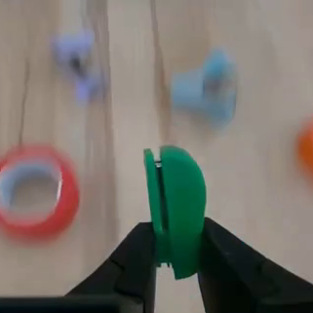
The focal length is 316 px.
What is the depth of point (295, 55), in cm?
30.0
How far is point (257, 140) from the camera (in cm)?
26.2
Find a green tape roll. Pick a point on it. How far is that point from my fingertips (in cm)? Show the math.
Where the fingertips would meet: at (174, 230), depth ≈ 10.9 cm
Green tape roll: at (174, 206), depth ≈ 9.0 cm
Ahead = object depth − fingertip depth = 9.0 − 10.9 = -1.9 cm
Right of the fingertips ≈ -0.2 cm
Down from the fingertips ≈ -1.0 cm
Distance = √(ahead² + right² + down²) = √((-1.9)² + (-0.2)² + (-1.0)²) = 2.2 cm
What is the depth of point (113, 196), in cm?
23.4
